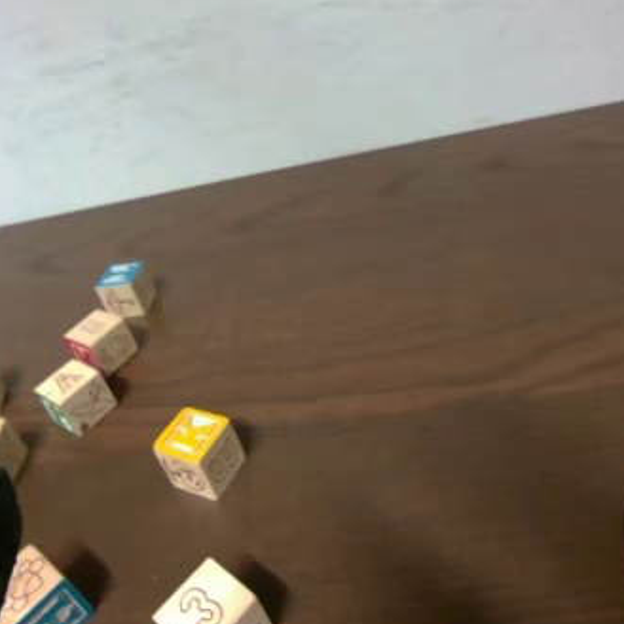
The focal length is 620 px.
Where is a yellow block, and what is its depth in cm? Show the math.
Location: (196, 427)
Endpoints: (173, 457), (208, 412)
Apparent size = √((208 - 173)² + (457 - 412)²) = 57 px
Actual size ≈ 2.8 cm
Distance = focal length · actual size / apparent size = 620 · 2.8 / 57 = 30.5 cm
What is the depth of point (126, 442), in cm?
35.1
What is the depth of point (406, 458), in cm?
30.0
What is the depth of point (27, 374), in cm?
42.6
